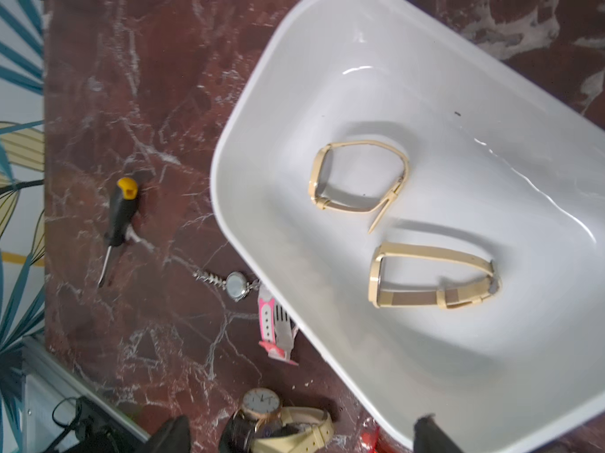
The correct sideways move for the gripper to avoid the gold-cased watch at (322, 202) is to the left.
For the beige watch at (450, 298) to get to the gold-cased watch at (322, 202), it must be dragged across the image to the left.
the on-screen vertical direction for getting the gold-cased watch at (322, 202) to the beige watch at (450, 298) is down
